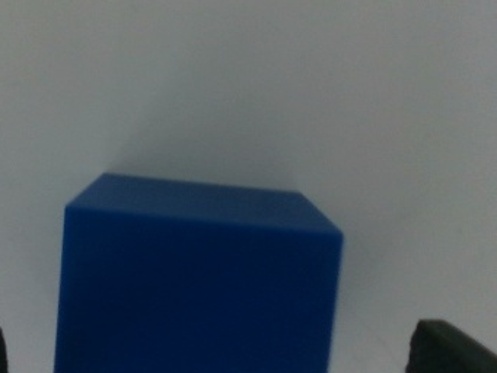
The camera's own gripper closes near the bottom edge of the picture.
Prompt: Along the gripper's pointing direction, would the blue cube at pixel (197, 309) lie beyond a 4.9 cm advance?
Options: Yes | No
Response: No

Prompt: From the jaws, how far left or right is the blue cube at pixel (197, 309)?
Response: 0.1 cm left

